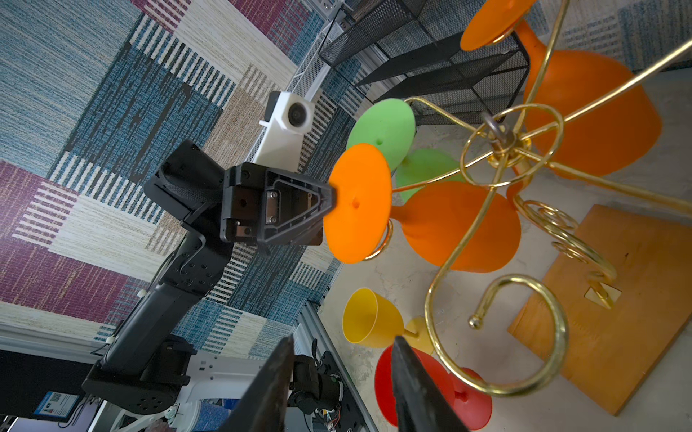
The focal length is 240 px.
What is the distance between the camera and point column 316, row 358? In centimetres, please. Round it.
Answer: The depth is 68 cm.
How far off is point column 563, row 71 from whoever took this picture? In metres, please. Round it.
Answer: 0.21 m from the camera.
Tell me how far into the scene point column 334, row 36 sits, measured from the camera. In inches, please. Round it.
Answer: Roughly 24 in from the viewpoint.
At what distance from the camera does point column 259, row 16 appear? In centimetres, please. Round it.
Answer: 62 cm.
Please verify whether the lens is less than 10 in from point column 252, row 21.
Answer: No
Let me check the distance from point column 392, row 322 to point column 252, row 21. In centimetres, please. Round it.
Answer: It comes to 72 cm.
